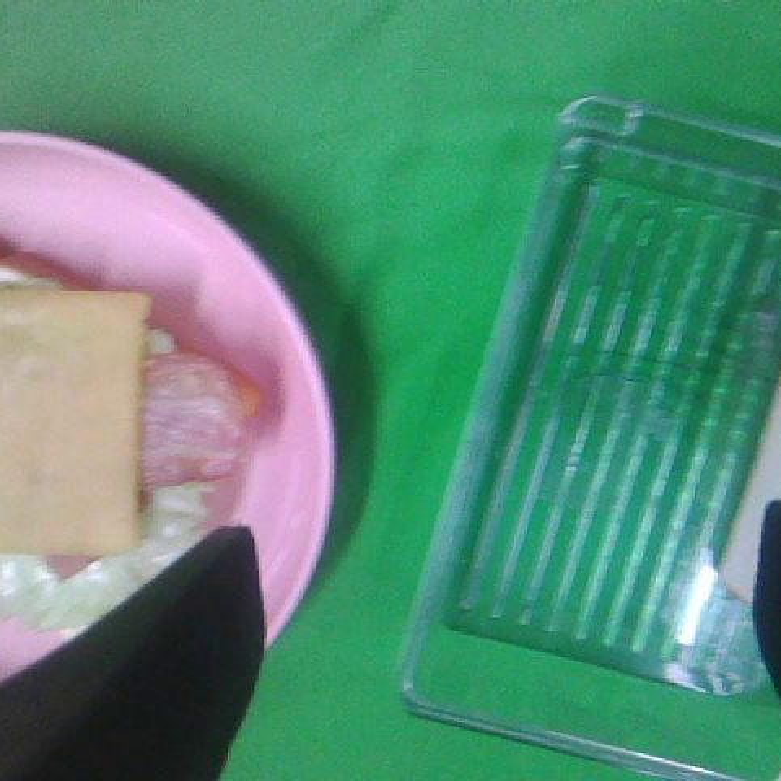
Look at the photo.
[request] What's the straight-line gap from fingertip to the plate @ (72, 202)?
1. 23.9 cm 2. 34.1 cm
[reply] 1. 23.9 cm
